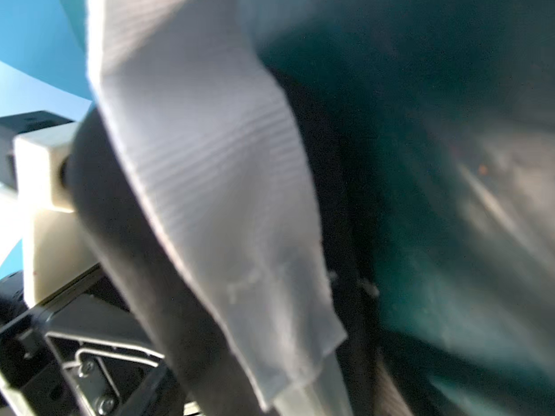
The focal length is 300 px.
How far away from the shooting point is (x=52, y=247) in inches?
5.53

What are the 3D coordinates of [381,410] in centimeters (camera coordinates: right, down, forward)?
(3.0, 5.5, 9.0)

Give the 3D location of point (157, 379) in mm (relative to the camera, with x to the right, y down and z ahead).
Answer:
(-32, 42, 80)

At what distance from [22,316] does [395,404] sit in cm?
15.6

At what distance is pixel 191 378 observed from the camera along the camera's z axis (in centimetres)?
7.1

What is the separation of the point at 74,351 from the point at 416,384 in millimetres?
133

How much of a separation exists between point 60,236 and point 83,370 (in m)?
0.058

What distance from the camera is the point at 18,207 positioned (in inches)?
5.09

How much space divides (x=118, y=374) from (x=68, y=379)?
2.0cm

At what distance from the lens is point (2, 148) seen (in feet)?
0.385

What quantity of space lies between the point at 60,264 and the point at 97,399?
0.202 ft

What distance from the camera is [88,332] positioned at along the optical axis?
125mm

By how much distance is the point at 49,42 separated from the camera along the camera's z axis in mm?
425

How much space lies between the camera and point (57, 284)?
0.149m

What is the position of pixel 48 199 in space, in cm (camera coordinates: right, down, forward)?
(-9.4, -0.3, 12.1)

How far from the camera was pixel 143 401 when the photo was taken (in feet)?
0.240

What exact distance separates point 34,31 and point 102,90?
52.2 centimetres

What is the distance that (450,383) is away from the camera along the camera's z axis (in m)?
0.077
